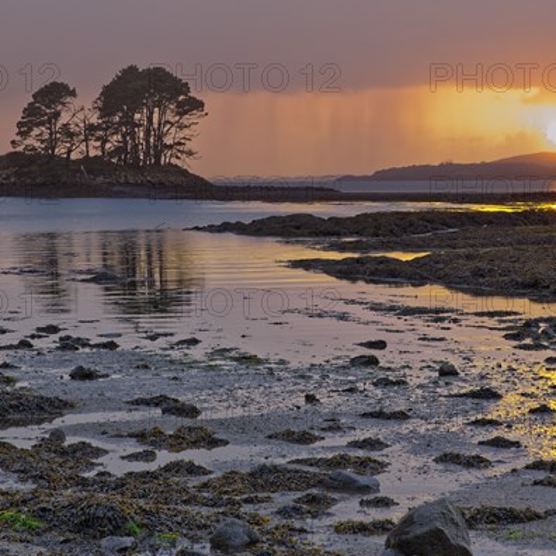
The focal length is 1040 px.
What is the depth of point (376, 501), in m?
10.234
